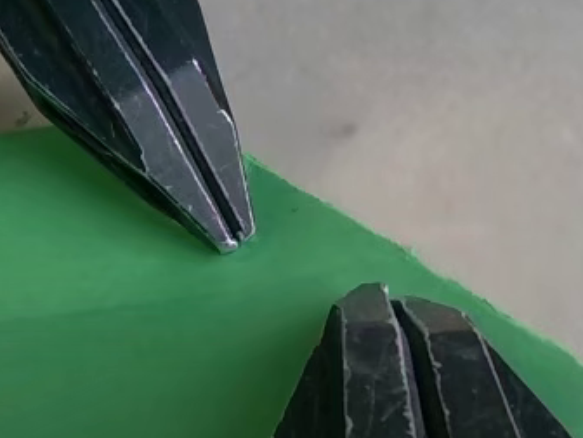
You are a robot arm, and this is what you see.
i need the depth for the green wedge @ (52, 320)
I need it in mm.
108 millimeters
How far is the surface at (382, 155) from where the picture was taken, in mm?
125 millimeters
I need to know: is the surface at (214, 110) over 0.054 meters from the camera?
yes
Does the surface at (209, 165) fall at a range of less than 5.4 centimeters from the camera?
no
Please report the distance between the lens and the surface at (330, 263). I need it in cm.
10.9 centimeters
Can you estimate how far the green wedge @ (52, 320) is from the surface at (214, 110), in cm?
4.2 centimeters
